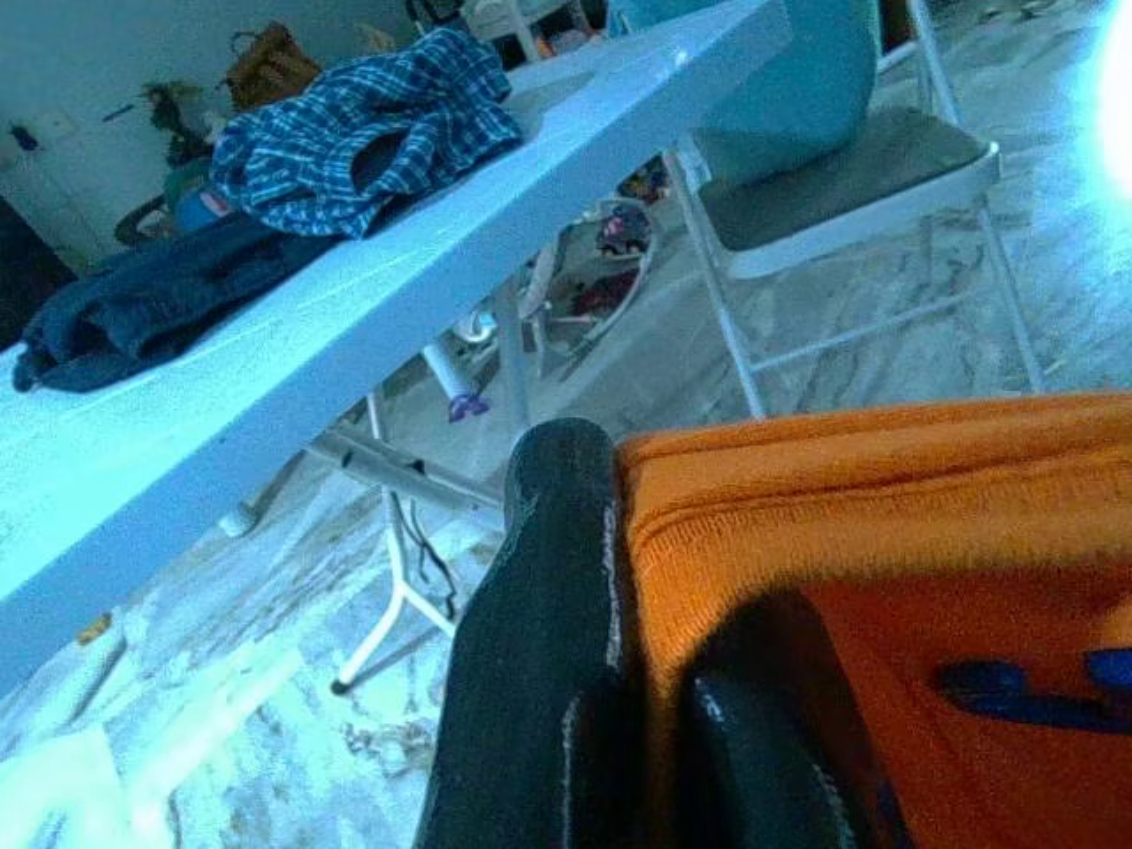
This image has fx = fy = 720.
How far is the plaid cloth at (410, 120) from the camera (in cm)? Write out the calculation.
Actual span ≈ 24.6 cm
Endpoints: (239, 206), (503, 74)
Span in pixels = √((503 - 239)² + (206 - 74)²) = 295 px
Distance from the camera = focal length × actual span / span in pixels = 720 × 24.6 / 295 = 60.0 cm
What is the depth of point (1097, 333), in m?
1.166
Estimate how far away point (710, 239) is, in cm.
107.6
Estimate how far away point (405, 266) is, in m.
0.461
